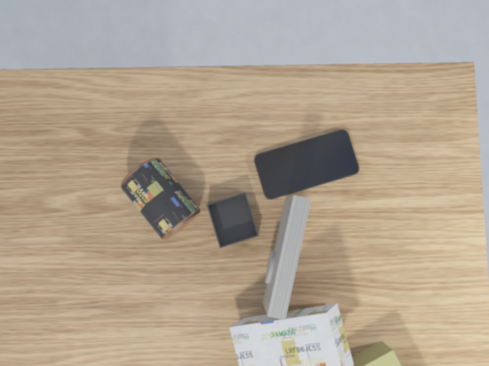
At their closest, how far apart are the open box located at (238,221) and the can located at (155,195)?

approximately 0.01 metres

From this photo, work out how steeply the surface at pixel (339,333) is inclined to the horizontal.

approximately 60 deg

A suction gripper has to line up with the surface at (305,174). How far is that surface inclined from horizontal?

approximately 0 deg

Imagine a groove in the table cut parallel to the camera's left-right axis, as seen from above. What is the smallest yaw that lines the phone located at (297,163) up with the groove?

approximately 17 deg

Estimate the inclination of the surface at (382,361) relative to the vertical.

approximately 89 deg

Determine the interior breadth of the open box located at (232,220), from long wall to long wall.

approximately 0.06 metres

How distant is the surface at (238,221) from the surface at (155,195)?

approximately 0.15 metres

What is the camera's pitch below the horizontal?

approximately 85 deg

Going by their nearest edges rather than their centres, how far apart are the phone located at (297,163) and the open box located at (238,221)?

approximately 0.03 metres

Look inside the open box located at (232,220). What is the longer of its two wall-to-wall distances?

approximately 0.07 metres

